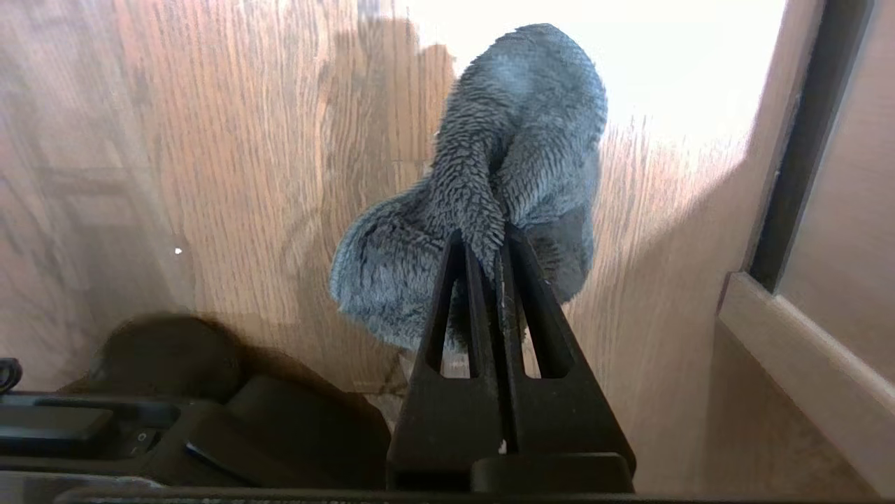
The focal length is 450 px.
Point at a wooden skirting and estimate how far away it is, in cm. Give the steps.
Location: (804, 365)
Edge pixels: (794, 403), (850, 350)
Span in the image = √((850 - 794)² + (403 - 350)²) = 77 px
Real span ≈ 6.5 cm
Distance = focal length × real span / span in the image = 450 × 6.5 / 77 = 38.0 cm
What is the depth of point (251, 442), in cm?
37.3
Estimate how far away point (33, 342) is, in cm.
57.1
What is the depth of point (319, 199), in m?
0.477
